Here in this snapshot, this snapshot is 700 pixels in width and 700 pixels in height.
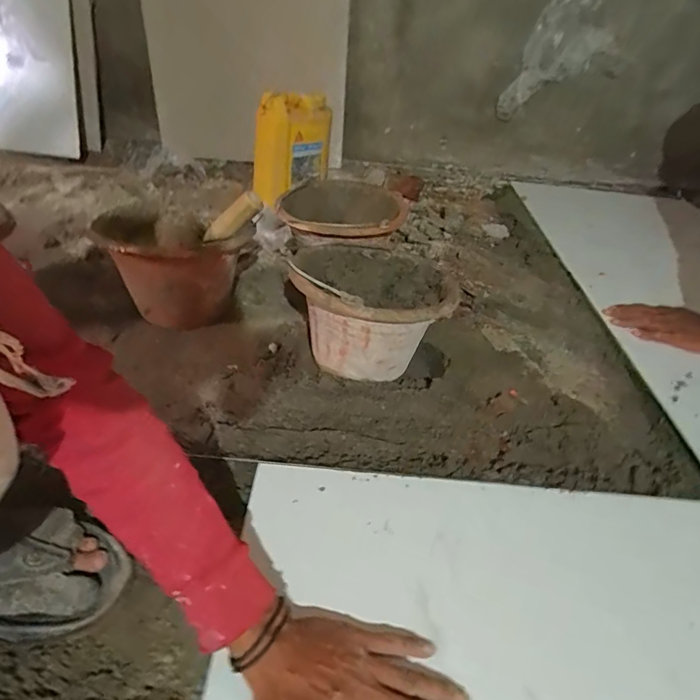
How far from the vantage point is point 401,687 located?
15.08 inches

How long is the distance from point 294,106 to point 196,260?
67.1 centimetres

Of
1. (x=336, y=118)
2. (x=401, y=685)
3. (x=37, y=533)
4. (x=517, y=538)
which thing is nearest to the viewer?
(x=401, y=685)

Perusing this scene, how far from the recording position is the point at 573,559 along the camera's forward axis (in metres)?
0.485

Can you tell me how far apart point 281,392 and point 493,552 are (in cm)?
36.4

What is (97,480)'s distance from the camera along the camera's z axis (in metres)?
0.345

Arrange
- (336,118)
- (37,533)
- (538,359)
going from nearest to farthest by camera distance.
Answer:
(37,533) → (538,359) → (336,118)

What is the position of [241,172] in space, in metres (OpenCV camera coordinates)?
(-0.359, -0.587, 1.514)

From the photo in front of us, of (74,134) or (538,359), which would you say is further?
(74,134)

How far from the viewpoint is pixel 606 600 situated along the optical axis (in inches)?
18.02

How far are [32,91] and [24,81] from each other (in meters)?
0.034

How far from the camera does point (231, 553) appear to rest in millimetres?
375

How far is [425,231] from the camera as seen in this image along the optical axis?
4.040ft

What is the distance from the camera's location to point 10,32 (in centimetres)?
138.9

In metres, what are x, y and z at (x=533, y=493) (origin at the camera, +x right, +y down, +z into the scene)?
(0.227, 0.178, 0.564)

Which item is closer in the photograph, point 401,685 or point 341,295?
point 401,685

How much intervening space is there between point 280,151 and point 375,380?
0.822 meters

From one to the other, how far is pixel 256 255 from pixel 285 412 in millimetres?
540

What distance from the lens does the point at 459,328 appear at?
88.8 cm

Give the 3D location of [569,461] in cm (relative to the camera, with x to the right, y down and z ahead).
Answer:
(29.9, 15.2, 62.3)

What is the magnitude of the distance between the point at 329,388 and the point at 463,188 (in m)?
1.092

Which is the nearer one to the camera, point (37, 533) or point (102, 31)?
point (37, 533)

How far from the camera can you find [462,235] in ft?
3.931
